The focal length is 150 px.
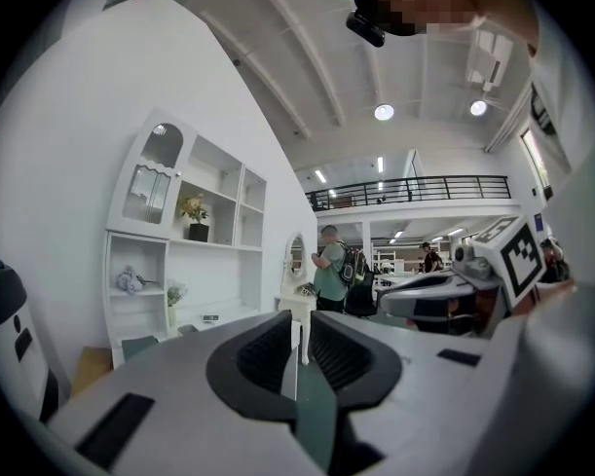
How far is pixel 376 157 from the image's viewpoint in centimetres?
462.4

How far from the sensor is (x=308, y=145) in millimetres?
5152

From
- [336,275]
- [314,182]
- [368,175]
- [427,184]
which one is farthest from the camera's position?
[314,182]

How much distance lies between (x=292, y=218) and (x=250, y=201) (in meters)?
0.92

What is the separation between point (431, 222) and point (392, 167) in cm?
260.7

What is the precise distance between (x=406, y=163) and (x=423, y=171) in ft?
3.61

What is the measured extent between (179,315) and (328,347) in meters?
1.12

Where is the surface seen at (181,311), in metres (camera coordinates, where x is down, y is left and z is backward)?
(0.486, 0.764, -0.761)

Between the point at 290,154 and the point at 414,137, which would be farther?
the point at 290,154

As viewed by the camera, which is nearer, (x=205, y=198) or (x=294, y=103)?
(x=205, y=198)

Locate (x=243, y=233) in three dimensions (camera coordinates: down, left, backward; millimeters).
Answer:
(-45, 490, -1301)

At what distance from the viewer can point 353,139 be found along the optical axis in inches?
175.69

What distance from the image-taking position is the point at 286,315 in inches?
3.78

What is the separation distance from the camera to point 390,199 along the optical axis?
415.3 cm

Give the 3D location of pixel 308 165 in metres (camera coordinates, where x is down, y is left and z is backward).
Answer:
(-2.687, -0.391, -5.134)

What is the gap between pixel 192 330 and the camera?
557 millimetres

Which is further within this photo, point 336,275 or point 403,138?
point 403,138

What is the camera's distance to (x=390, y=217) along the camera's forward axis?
152.24 inches

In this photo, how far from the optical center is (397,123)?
3.71 m

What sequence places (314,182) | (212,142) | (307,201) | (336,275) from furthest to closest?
(314,182) > (307,201) > (336,275) > (212,142)

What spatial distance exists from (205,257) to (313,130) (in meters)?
6.01

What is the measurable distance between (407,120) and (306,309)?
648.4 centimetres

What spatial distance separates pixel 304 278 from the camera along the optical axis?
2.26 m
